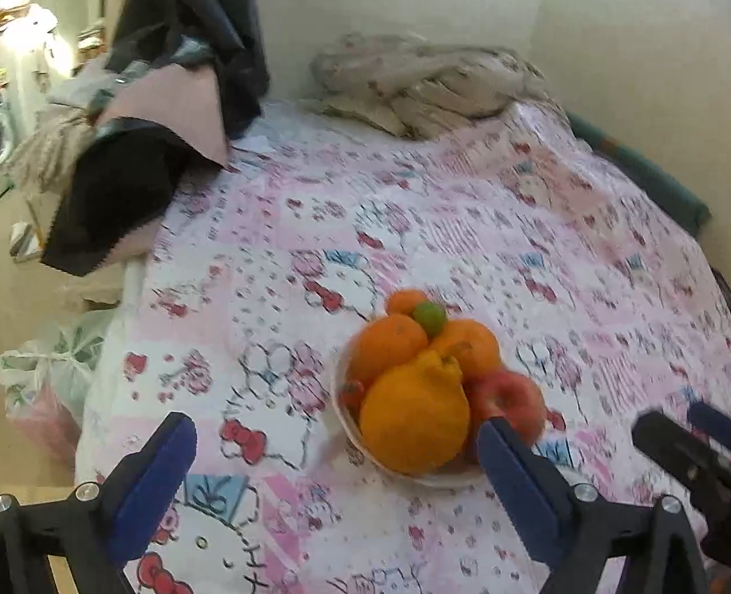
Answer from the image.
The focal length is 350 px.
Q: Which one is less deep in the scene, pixel (377, 149) or pixel (264, 53)? Return JSON.
A: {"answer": "pixel (377, 149)"}
Q: Checking: how far is pixel (236, 577) from my camera right now? Give it in metres. No need to be exact. Return JSON.
A: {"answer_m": 0.18}
Q: Compared with pixel (588, 214), is pixel (407, 347) closer to the camera? Return JSON.
A: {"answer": true}
Q: Can you tell how far pixel (482, 557) is from the camera? Give it in metres. No need to be exact. Return JSON.
A: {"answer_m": 0.22}
